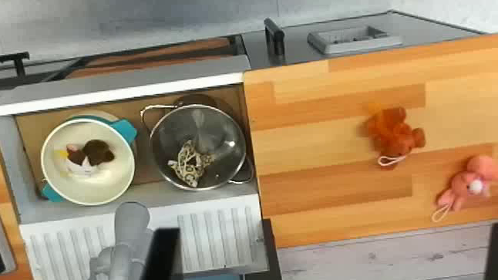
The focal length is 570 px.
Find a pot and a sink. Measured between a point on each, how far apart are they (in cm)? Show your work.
Pot: at (102, 190), depth ≈ 78.5 cm
Sink: at (122, 88), depth ≈ 72.2 cm
Difference in the image plane ≈ 13.8 cm
Depth difference = 78.5 - 72.2 = 6.3 cm
Straight-line distance = √(difference in the image plane² + depth difference²) = √(13.8² + 6.3²) = 15.2 cm
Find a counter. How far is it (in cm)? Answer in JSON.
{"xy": [321, 173], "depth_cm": 72.2}
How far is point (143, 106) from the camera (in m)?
0.771
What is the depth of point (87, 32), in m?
1.244
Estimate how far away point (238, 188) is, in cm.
75.0
